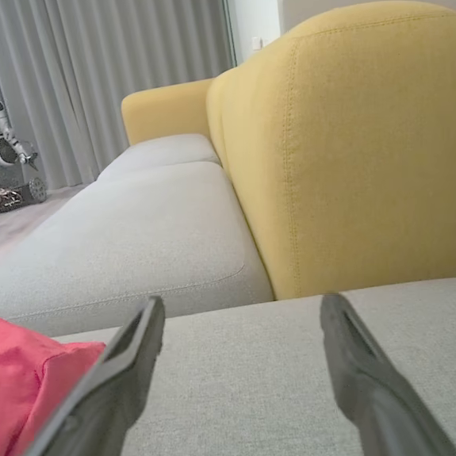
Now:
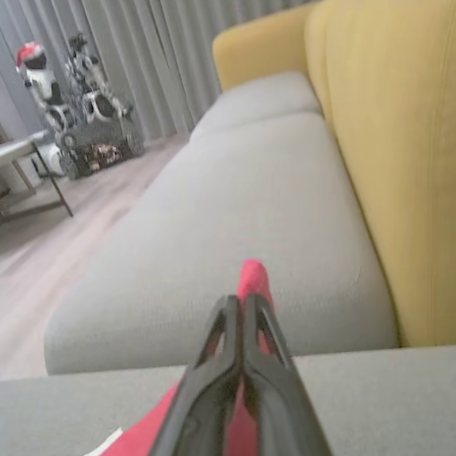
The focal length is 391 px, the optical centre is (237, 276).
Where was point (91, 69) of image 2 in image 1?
out of view
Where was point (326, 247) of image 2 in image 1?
[217, 245]
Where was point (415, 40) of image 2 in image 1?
[271, 75]
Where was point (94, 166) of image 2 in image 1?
out of view
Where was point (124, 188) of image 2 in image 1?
[24, 230]
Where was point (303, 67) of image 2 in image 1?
[206, 130]
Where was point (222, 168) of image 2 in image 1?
[128, 196]
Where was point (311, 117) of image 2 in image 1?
[210, 164]
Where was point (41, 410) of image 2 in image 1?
out of view
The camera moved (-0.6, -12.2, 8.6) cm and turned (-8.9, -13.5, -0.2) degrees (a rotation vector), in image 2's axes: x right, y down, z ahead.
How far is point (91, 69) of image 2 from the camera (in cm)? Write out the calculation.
Match in image 1: out of view, so can't triangulate
Estimated depth ~ 302.7 cm
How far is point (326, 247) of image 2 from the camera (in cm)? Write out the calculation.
Match in image 1: (217, 245)
Lens distortion: small
Without the rotation = (217, 245) rotated by (8.9, 13.5, 0.2) degrees = (311, 181)
Disparity in y = 181 - 247 = -66 px
Pixels from centre = 181 - 276 = -95 px
Depth = (focal length * move down - pixels from centre * move ahead) / disparity = (391 * (-12.2) - (-95) * 8.6) / (-66) = (-4770.2 - (-817)) / (-66) = -3953.2 / (-66) = 59.9 cm
